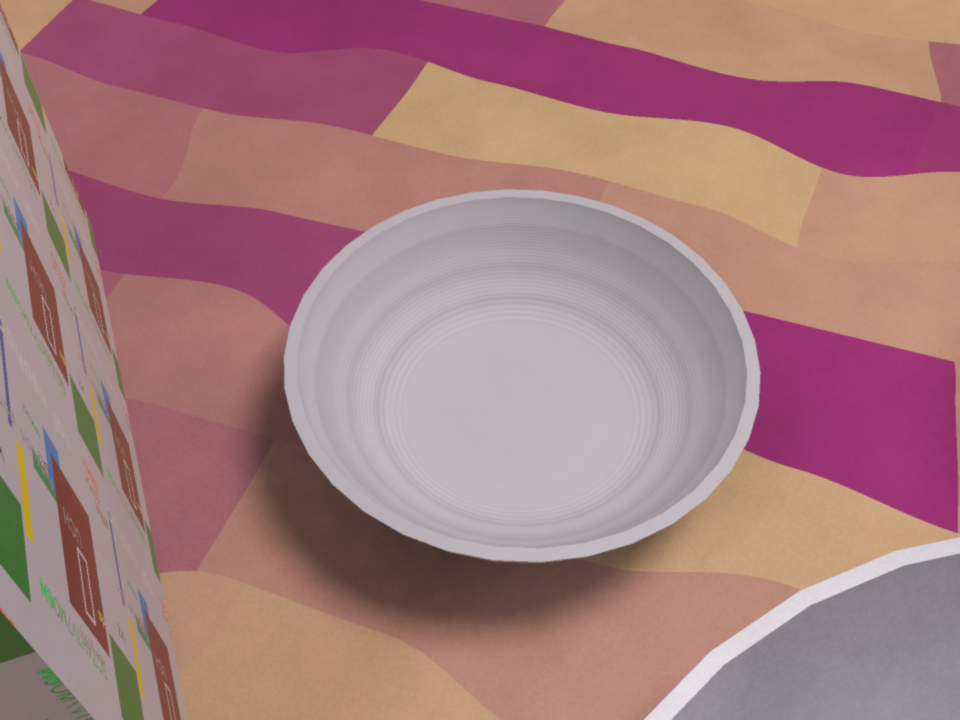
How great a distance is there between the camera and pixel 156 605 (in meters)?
0.21

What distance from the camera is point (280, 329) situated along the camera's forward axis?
276 mm

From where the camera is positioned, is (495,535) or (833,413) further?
(833,413)

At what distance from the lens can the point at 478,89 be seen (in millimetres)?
345

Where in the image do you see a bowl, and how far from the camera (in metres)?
(521, 375), 0.261 metres

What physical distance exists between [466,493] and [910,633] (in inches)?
3.96

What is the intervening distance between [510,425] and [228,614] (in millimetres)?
81

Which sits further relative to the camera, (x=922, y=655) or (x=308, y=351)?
(x=308, y=351)

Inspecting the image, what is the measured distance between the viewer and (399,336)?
26.4 centimetres

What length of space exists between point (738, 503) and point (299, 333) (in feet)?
0.37

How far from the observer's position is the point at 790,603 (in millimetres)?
177

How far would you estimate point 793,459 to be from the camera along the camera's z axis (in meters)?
0.25

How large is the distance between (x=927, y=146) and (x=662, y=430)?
0.515 ft

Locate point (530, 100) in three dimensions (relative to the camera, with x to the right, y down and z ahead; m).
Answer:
(0.017, -0.089, 0.341)

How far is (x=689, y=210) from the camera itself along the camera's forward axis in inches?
12.09

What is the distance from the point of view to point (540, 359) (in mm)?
265

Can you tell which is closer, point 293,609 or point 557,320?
point 293,609

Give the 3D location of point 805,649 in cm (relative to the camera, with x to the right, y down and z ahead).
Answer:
(5.9, 5.2, 18.0)
